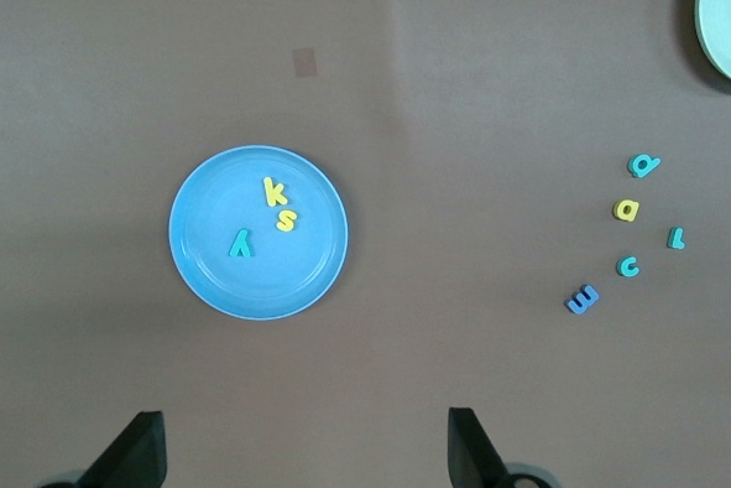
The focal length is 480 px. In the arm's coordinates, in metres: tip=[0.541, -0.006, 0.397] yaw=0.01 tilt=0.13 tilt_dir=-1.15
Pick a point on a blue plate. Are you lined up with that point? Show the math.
Blue plate: at (202, 273)
Spot straight below the gripper: (312, 221)
Error right in the image ≈ -0.129 m
Error up in the image ≈ -0.056 m
Image right, in the arm's axes = (cos(yaw), sin(yaw)) = (cos(0.01), sin(0.01)) = (1.000, 0.010)
Image up, in the arm's axes = (-sin(yaw), cos(yaw)) = (-0.010, 1.000)
Move = error right × image right + error up × image up = -0.129 × (1.000, 0.010) + (-0.056) × (-0.010, 1.000) = (-0.128, -0.057) m
Target = tip + move = (0.541, -0.006) + (-0.128, -0.057) = (0.413, -0.063) m
Distance to move = √((-0.128)² + (-0.057)²) = 0.140 m
Lined up (within 0.02 m)? 0.140 ≥ 0.02, so no
